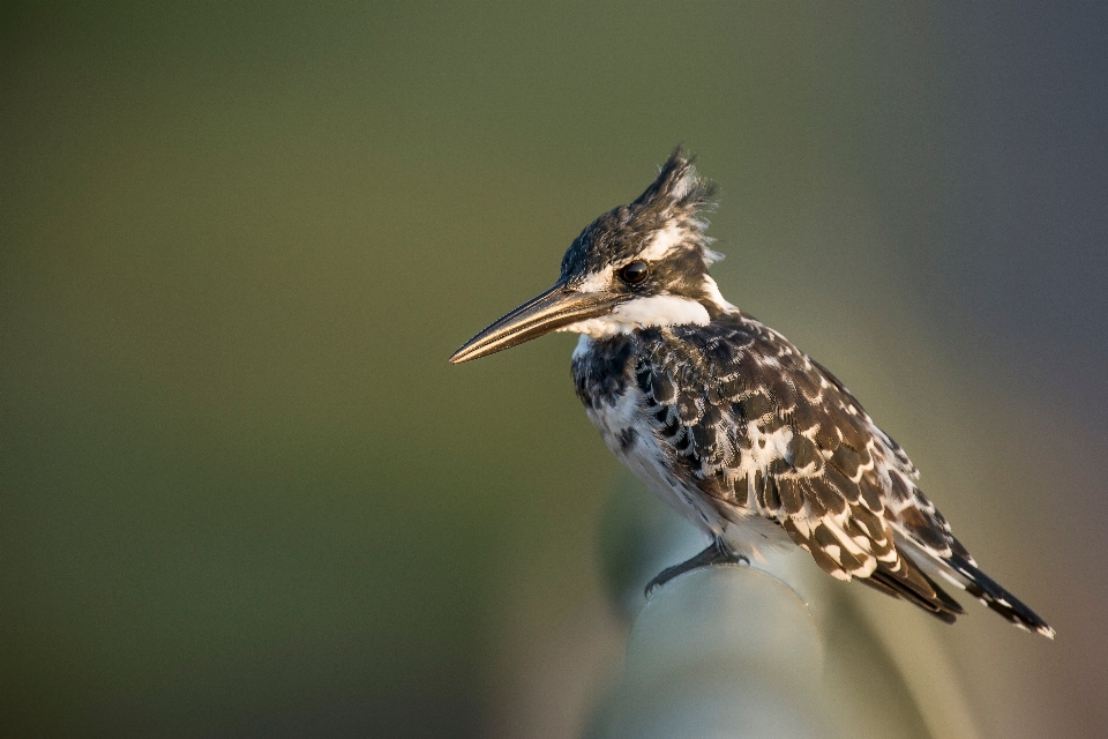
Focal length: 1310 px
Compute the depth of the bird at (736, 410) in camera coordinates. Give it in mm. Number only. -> 441
